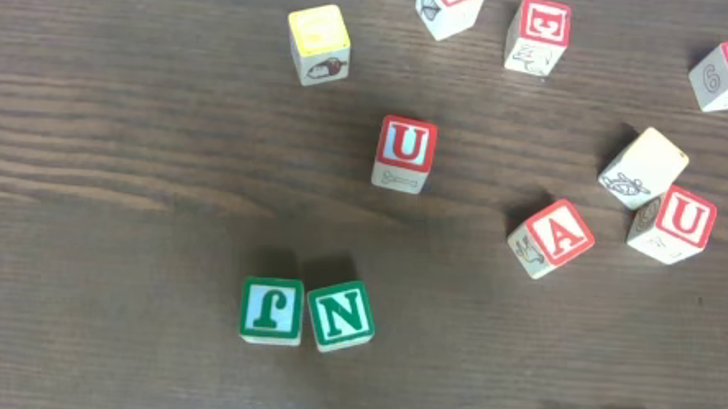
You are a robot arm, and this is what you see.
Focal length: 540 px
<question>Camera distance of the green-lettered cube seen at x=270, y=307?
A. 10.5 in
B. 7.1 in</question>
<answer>A</answer>
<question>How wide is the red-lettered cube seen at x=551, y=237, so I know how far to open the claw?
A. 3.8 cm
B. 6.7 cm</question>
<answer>A</answer>
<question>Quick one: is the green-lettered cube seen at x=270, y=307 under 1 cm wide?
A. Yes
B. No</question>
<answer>B</answer>
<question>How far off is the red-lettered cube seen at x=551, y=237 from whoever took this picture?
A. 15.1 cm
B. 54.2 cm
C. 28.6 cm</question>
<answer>C</answer>
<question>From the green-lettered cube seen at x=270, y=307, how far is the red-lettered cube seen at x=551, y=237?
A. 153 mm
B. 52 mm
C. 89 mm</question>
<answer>A</answer>
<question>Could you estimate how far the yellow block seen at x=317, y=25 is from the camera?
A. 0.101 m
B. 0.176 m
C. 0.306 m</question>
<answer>C</answer>
